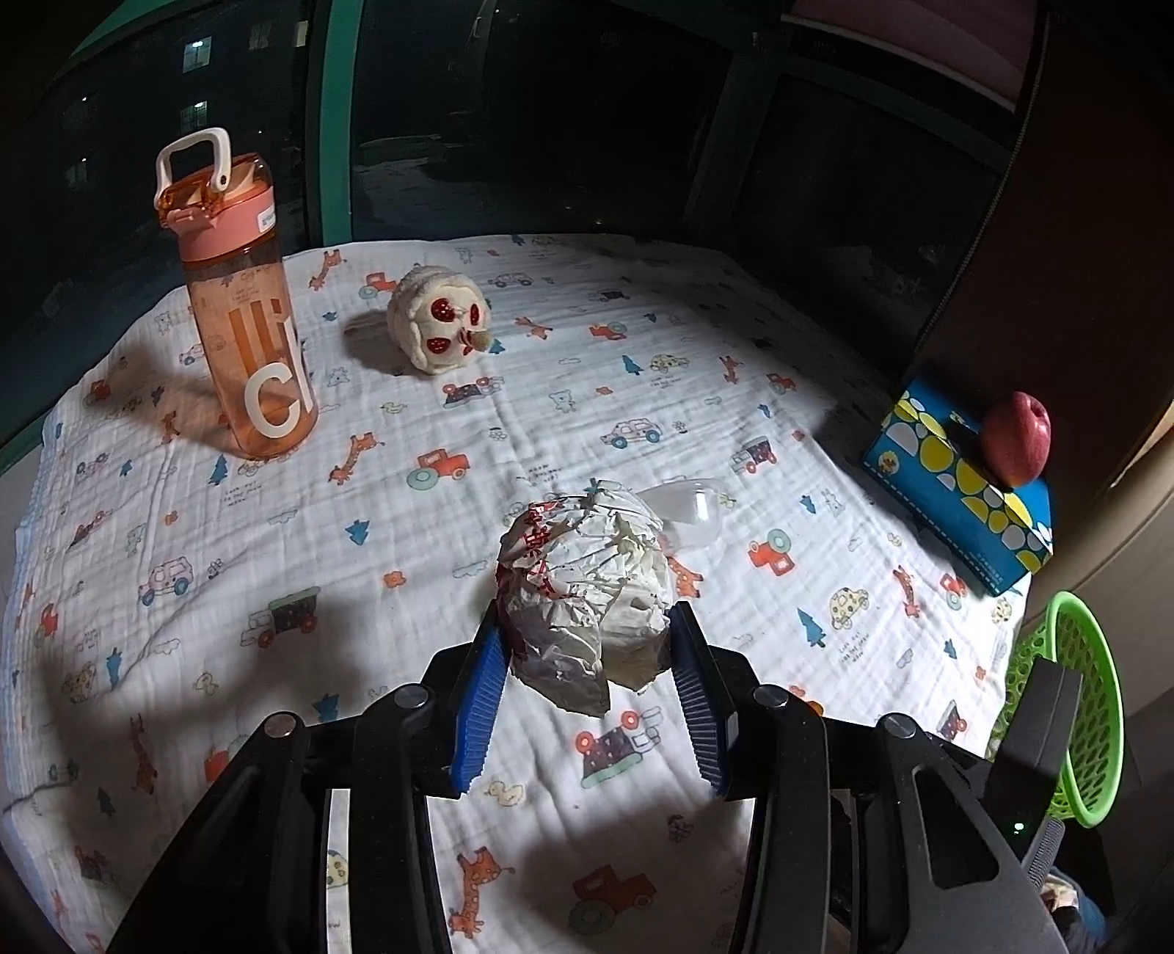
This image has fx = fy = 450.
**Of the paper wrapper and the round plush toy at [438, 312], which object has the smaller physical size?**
The paper wrapper

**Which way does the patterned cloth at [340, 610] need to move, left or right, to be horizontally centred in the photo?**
Right

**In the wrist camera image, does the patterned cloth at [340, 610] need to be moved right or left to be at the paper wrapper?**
Right

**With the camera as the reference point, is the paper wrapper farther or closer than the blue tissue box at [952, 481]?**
Closer

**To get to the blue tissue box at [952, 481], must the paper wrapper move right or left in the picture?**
Right

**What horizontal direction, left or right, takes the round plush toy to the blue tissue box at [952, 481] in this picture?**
Right

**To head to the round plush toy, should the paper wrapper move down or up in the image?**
Up

